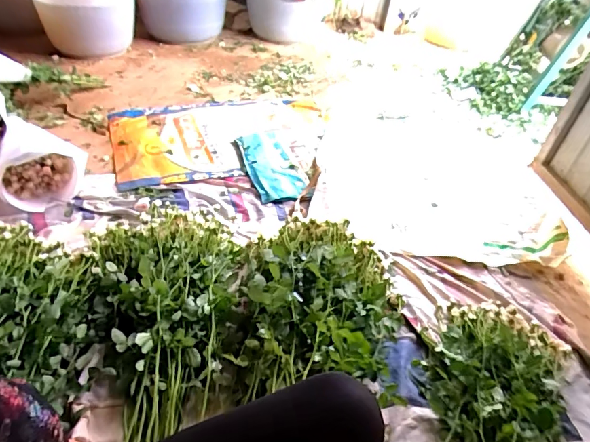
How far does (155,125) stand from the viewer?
161.6 centimetres

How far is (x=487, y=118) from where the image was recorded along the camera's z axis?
6.955ft

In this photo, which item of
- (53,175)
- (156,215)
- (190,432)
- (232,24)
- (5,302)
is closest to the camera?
(190,432)

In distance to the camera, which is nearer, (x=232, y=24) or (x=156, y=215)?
(x=156, y=215)

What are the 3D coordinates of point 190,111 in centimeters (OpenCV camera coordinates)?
(-44.8, -46.9, 175.8)

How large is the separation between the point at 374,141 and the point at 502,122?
29.36 inches

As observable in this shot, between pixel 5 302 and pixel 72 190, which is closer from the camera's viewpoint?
pixel 5 302

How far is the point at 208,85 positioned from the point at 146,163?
2.210 ft

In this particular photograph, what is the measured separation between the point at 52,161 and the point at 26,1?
3.939ft

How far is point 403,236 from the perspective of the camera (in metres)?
1.31

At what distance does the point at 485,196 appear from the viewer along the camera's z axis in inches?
60.30

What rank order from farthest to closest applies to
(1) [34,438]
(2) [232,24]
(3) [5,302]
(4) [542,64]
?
(2) [232,24] > (4) [542,64] > (3) [5,302] > (1) [34,438]

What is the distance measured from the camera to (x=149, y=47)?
6.984 ft

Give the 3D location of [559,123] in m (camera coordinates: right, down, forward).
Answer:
(0.950, -0.351, 1.520)

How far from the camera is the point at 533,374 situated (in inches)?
34.06

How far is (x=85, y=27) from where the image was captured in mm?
1656

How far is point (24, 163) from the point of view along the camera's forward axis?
109.9 cm

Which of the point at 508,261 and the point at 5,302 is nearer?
the point at 5,302

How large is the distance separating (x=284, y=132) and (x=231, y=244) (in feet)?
2.31

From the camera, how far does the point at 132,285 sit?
88.2 cm

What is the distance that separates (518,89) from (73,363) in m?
2.23

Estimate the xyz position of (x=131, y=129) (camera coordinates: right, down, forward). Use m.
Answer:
(-0.618, -0.347, 1.546)

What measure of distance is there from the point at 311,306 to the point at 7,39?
2096mm
